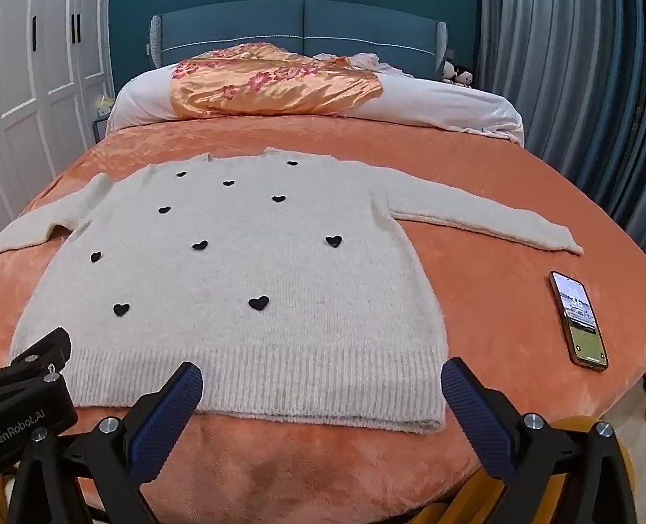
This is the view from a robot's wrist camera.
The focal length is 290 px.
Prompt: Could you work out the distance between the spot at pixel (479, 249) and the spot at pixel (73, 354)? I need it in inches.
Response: 20 in.

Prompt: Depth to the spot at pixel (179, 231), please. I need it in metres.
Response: 0.36 m.

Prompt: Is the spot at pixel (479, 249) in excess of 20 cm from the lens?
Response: Yes.

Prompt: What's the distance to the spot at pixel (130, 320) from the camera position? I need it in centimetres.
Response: 24 cm.

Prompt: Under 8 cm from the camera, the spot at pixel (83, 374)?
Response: No.

